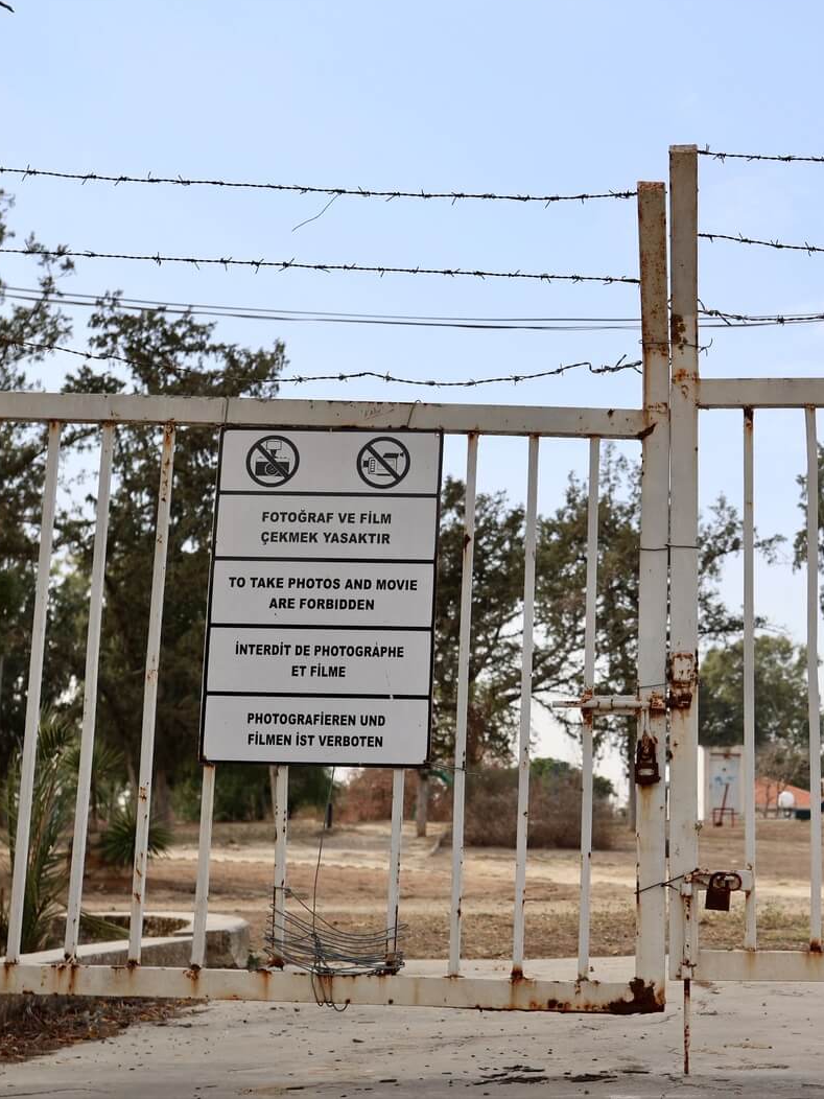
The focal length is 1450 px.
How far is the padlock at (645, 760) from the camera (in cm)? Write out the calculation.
Edges: (643, 735), (648, 786)
True span ≈ 16.2 cm
Span in the image = √((648 - 643)² + (786 - 735)²) = 51 px
Distance from the camera = focal length · true span / span in the image = 1450 · 16.2 / 51 = 460.6 cm
